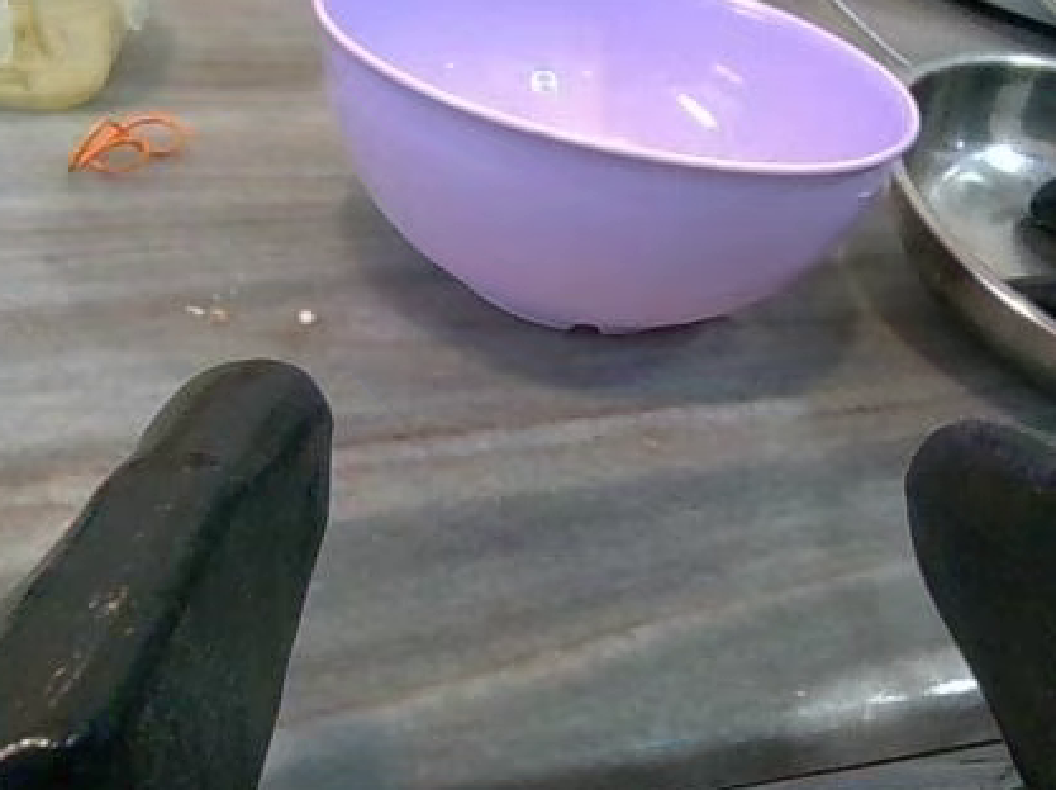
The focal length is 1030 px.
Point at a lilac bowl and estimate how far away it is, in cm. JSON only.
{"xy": [636, 191], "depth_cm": 19.4}
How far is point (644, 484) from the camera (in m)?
0.210
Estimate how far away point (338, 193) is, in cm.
28.8
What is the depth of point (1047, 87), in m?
0.339
